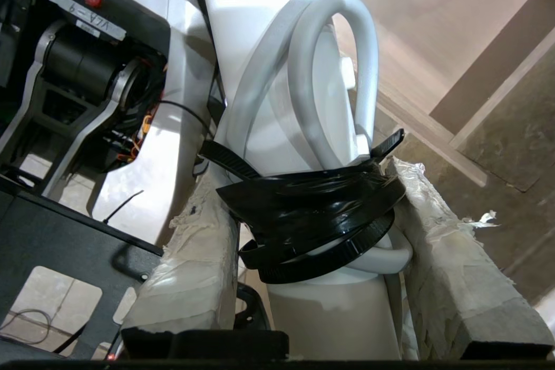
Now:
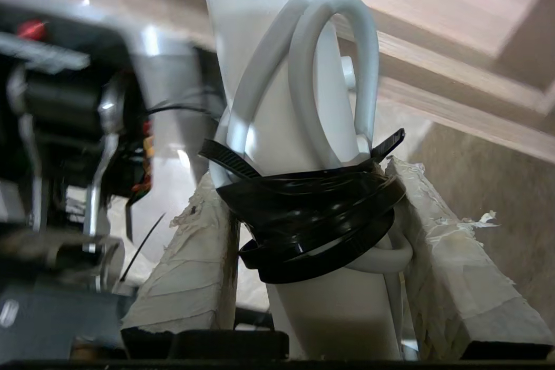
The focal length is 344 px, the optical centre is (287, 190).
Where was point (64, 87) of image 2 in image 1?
[89, 53]
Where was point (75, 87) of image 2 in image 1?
[99, 57]
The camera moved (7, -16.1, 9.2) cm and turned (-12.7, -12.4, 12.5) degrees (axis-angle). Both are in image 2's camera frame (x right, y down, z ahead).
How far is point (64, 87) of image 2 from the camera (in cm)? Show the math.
In image 1: (89, 53)
Lens distortion: small
Without the rotation = (89, 53) rotated by (12.7, 12.4, -12.5) degrees = (132, 16)
Disparity in y = 16 - 87 = -71 px
Pixels from centre = 16 - 190 = -174 px
Depth = (focal length * move down - pixels from centre * move ahead) / disparity = (344 * (-16.1) - (-174) * 9.2) / (-71) = (-5538.4 - (-1600.8)) / (-71) = -3937.6 / (-71) = 55.5 cm
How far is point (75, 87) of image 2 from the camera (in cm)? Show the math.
In image 1: (99, 57)
Lens distortion: small
Without the rotation = (99, 57) rotated by (12.7, 12.4, -12.5) degrees = (142, 18)
Disparity in y = 18 - 87 = -69 px
Pixels from centre = 18 - 190 = -172 px
Depth = (focal length * move down - pixels from centre * move ahead) / disparity = (344 * (-16.1) - (-172) * 9.2) / (-69) = (-5538.4 - (-1582.4)) / (-69) = -3956 / (-69) = 57.3 cm
